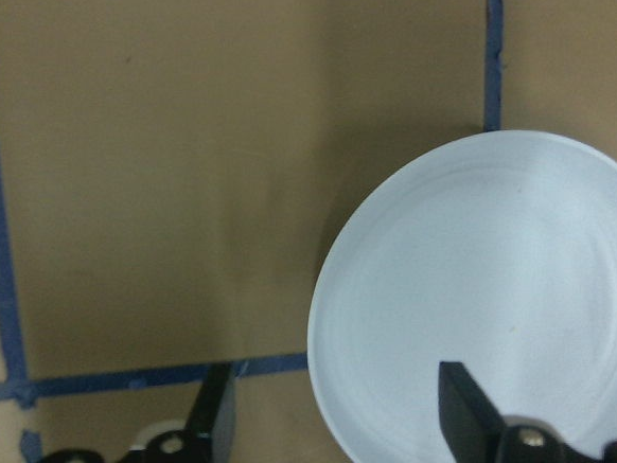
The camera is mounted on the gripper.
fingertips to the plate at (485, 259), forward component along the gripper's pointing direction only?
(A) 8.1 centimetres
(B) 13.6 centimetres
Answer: B
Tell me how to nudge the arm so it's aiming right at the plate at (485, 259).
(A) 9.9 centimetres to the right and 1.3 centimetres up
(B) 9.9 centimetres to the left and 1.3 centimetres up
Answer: A
